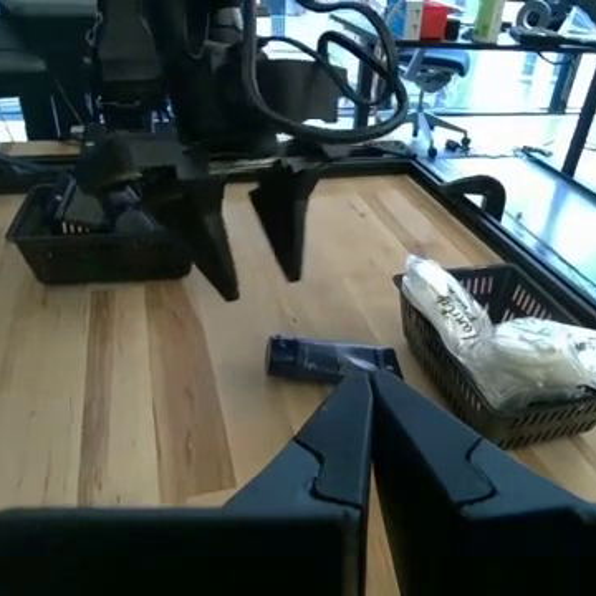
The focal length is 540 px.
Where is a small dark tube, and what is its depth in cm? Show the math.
Position in the image: (312, 361)
Edge pixels: (267, 356), (399, 369)
Size in the image = √((399 - 267)² + (369 - 356)²) = 133 px
Actual size ≈ 9.6 cm
Distance from the camera = focal length × actual size / size in the image = 540 × 9.6 / 133 = 39.0 cm
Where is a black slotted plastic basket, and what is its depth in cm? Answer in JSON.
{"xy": [563, 416], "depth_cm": 33.8}
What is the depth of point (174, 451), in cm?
32.8
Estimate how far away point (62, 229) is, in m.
0.495
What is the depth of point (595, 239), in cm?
250.6
